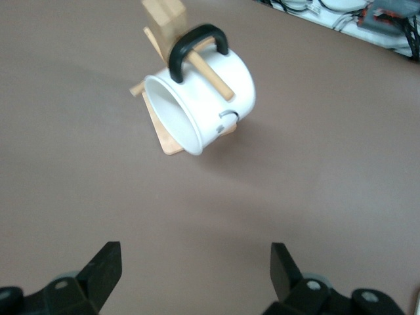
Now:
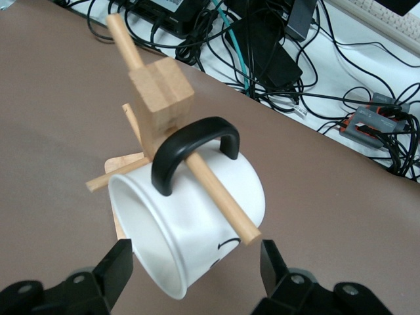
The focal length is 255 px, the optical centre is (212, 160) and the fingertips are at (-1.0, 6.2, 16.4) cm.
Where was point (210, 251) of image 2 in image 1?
[214, 118]
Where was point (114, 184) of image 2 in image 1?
[148, 85]
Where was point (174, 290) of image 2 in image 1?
[195, 147]
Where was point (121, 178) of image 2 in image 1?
[151, 78]
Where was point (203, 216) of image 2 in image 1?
[206, 95]
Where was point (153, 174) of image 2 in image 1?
[170, 70]
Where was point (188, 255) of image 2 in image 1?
[199, 121]
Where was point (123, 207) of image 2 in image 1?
[157, 103]
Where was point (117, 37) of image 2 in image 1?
out of view
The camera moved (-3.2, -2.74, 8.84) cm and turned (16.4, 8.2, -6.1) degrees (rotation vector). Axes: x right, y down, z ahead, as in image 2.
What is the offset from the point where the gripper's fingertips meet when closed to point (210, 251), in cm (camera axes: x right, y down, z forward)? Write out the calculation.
In image 1: (214, 118)
Lens distortion: small
Corrected for the turn = (214, 118) rotated by (-16.4, -8.2, 6.1) degrees = (178, 190)
Disparity in y = 190 - 251 = -61 px
Pixels from centre = 190 - 160 = 30 px
Depth = (focal length × move down - pixels from centre × move ahead) / disparity = (255 × (-2.74) - 30 × 8.84) / (-61) = (-698.7 - 265.2) / (-61) = -963.9 / (-61) = 15.8 cm
Right of the camera = (x - centre x) × depth / focal length = (210 - 212) × 15.8 / 255 = -0.1 cm
Down from the camera = (y - centre y) × depth / focal length = (251 - 160) × 15.8 / 255 = 5.6 cm
Offset = (right, down, depth) - fingertips = (-0.1, 5.6, 15.8) - (-1.0, 6.2, 16.4) = (0.9, -0.6, -0.6) cm
Between the fingers? yes
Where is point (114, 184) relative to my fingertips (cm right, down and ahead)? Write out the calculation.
In image 1: (148, 85)
Lens distortion: small
Corrected for the turn = (148, 85) rotated by (-16.4, -8.2, 6.1) degrees = (116, 150)
Disparity in y = 150 - 184 = -34 px
Pixels from centre = 150 - 160 = -10 px
Depth = (focal length × move down - pixels from centre × move ahead) / disparity = (255 × (-2.74) - (-10) × 8.84) / (-34) = (-698.7 - (-88.4)) / (-34) = -610.3 / (-34) = 17.9 cm
Right of the camera = (x - centre x) × depth / focal length = (114 - 212) × 17.9 / 255 = -6.9 cm
Down from the camera = (y - centre y) × depth / focal length = (184 - 160) × 17.9 / 255 = 1.7 cm
Offset = (right, down, depth) - fingertips = (-6.9, 1.7, 17.9) - (-1.0, 6.2, 16.4) = (-5.9, -4.5, 1.5) cm
Between the fingers? no
